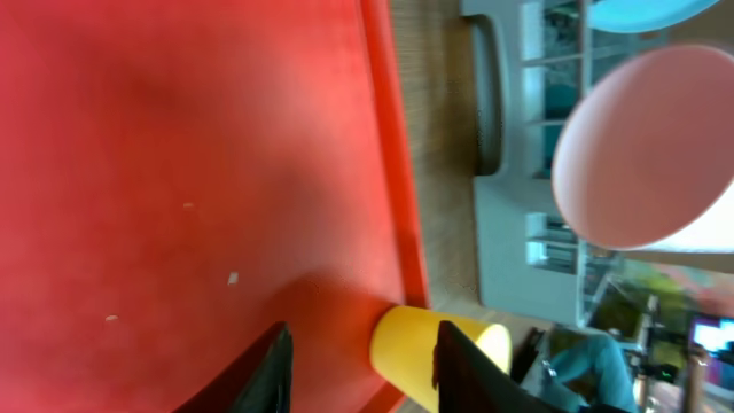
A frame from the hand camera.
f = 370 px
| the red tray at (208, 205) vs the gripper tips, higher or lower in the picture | higher |
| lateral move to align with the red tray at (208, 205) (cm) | 7.9 left |
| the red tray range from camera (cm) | 18.5 |
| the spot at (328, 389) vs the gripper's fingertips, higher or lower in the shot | lower |
